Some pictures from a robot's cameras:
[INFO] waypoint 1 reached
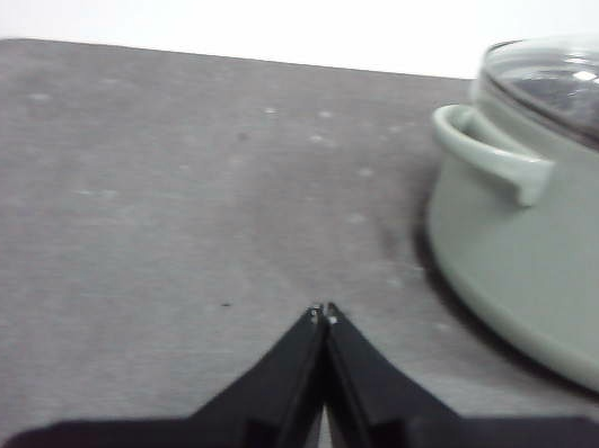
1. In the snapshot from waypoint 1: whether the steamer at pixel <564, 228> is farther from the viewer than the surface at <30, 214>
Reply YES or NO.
NO
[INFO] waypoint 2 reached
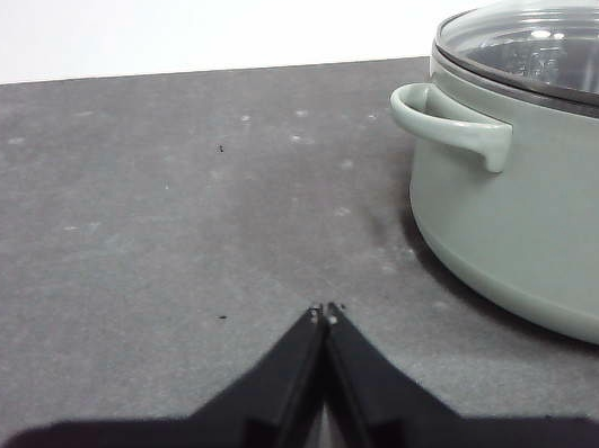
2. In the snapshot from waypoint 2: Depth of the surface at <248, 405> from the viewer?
about 3.3 inches
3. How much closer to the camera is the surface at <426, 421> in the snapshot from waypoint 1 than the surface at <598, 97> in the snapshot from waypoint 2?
5.8 inches
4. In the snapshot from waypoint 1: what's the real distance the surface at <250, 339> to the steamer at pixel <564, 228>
about 6.8 inches
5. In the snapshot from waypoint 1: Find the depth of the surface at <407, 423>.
about 2.2 inches
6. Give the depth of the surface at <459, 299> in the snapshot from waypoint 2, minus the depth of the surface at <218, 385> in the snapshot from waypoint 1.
2.1 inches
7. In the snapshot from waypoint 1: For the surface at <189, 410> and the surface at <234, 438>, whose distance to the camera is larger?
the surface at <189, 410>
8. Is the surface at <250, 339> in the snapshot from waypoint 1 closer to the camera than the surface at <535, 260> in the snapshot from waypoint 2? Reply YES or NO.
NO
